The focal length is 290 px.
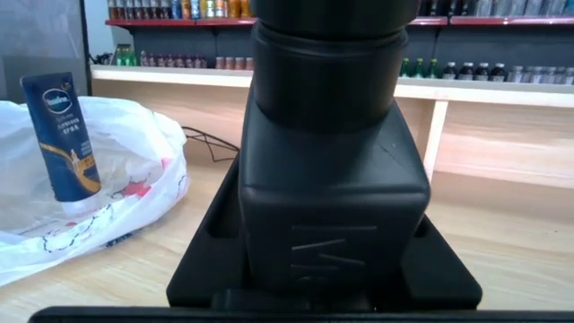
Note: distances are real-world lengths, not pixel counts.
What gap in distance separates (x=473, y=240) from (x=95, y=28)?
2600mm

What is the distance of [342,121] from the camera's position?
2.46 inches

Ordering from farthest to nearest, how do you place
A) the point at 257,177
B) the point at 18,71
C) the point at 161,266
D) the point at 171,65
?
the point at 171,65, the point at 18,71, the point at 161,266, the point at 257,177

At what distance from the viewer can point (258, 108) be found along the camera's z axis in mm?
71

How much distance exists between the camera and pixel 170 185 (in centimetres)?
41.1

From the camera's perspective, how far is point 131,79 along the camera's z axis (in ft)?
2.04

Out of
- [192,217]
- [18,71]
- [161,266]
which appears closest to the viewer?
[161,266]

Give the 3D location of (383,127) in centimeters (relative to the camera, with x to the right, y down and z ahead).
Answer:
(2.2, -0.8, 6.6)

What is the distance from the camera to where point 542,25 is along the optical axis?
63.56 inches

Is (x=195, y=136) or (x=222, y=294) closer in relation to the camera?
(x=222, y=294)

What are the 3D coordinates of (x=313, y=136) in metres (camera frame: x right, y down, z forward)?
(0.006, -0.006, 0.064)

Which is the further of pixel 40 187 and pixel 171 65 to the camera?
pixel 171 65

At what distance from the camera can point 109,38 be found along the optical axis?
2096mm

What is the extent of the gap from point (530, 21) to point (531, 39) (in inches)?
5.02

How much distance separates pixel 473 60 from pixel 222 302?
2.16m

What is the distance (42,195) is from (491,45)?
2.17 m

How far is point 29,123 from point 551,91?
2.565 ft

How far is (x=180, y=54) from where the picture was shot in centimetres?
215.6

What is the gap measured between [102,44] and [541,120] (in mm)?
2542

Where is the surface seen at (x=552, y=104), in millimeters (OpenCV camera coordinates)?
(378, -83, 411)

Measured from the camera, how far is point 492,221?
430 millimetres

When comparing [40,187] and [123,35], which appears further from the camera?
[123,35]

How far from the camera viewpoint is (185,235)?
15.42 inches
